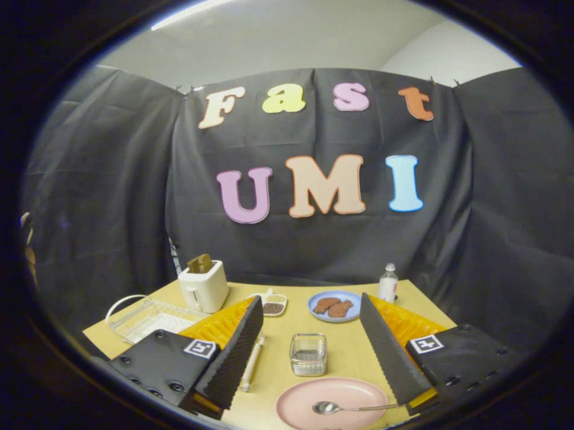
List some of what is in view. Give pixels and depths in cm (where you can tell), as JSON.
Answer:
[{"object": "white toaster", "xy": [204, 286], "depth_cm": 56.3}, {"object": "wire dish rack", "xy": [144, 316]}, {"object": "small clear basket", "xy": [308, 353]}, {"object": "metal spoon", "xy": [345, 408]}, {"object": "desk", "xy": [345, 352], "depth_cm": 36.1}, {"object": "bottle", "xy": [387, 283], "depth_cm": 51.1}]

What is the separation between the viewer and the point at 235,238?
39.41 inches

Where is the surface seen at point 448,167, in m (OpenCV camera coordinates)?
(0.748, -0.274, 0.664)

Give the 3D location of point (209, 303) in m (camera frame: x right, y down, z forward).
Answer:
(-0.273, 0.336, 0.562)

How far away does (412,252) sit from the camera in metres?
0.731

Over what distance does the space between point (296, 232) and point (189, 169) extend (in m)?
0.723

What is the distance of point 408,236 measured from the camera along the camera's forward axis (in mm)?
748

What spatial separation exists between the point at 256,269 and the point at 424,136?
1.180 metres

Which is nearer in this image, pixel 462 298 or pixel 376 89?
pixel 462 298

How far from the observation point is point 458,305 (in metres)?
0.591

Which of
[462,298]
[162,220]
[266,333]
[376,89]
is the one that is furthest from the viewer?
[162,220]

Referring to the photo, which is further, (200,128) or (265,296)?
(200,128)

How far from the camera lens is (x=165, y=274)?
3.127 ft

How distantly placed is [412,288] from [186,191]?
1.236m

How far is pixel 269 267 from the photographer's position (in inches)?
38.57

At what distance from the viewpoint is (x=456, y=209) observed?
65.8cm

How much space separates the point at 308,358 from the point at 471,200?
102.0 centimetres

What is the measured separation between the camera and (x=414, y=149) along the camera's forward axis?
29.46 inches
